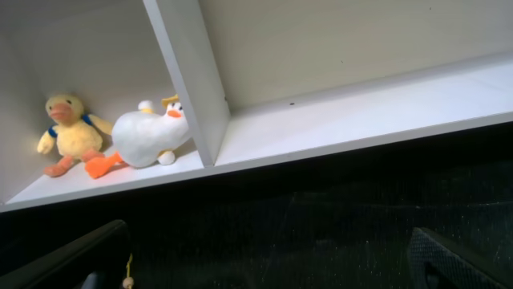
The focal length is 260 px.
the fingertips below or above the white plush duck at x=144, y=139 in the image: below
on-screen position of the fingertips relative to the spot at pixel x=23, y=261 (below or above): above
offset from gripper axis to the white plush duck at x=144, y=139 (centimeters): 15 left, 8 down
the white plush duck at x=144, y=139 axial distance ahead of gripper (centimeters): 22
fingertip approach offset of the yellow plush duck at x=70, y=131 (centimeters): 30
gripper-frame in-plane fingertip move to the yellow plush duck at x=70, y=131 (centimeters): 30 left, 10 down
